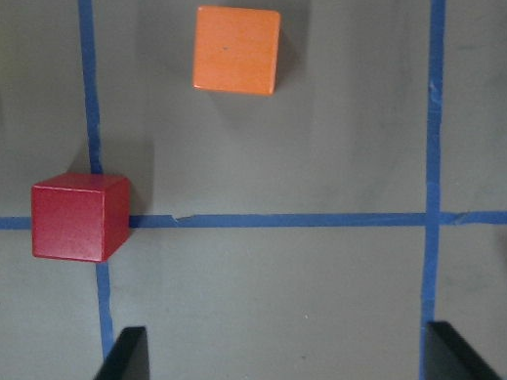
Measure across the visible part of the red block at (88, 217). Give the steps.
Real span ≈ 6.3 cm
Edges: (32, 217), (128, 217)
Apparent span = 128 − 32 = 96 px
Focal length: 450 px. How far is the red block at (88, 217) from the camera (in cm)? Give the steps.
Depth = focal length × real span ÷ apparent span = 450 × 6.3 ÷ 96 = 29.5 cm
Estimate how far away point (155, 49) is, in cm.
31.7
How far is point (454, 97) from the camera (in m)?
0.312
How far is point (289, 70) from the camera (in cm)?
31.5
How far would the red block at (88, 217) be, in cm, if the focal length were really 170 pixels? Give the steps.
Depth = focal length × real span ÷ apparent span = 170 × 6.3 ÷ 96 = 11.2 cm
